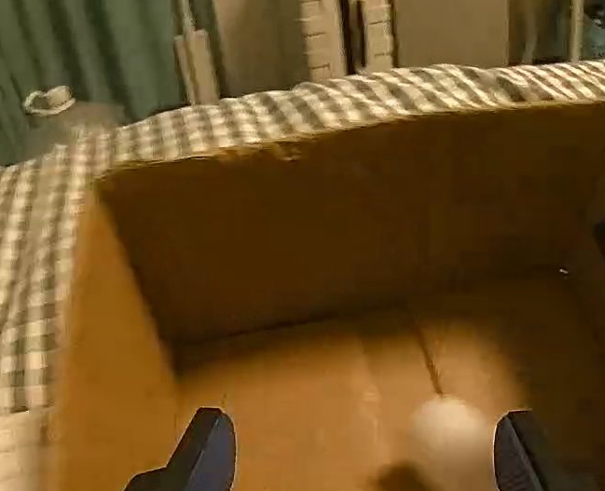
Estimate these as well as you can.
cardboard box pixel: (x=290, y=233)
